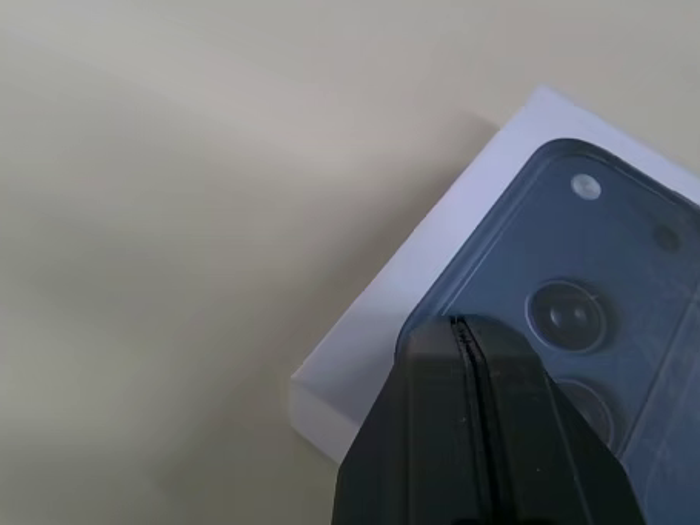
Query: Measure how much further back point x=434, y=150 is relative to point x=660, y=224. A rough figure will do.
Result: 3cm
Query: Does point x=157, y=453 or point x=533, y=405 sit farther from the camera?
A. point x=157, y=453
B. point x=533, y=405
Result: A
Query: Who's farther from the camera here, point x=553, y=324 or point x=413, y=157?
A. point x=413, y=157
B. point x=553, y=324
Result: A
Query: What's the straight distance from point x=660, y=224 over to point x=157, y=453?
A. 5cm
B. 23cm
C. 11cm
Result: C
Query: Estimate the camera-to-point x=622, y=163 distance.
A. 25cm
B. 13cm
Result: B
